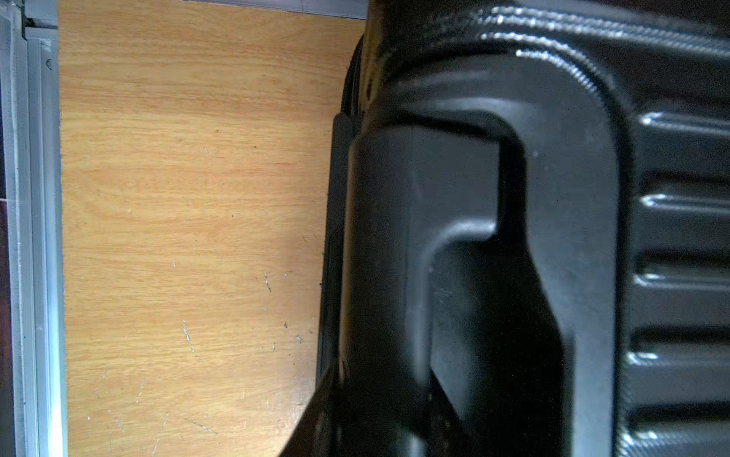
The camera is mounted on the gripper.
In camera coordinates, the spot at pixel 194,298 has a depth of 0.240 m.
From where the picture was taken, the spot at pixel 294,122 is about 0.258 m away.
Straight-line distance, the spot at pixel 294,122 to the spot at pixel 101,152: 0.173 m.
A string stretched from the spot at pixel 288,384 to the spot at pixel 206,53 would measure 0.312 m.
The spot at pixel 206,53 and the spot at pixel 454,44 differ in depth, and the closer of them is the spot at pixel 454,44.
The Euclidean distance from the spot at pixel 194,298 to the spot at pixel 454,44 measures 0.276 m.
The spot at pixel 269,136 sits 0.254 m from the camera.
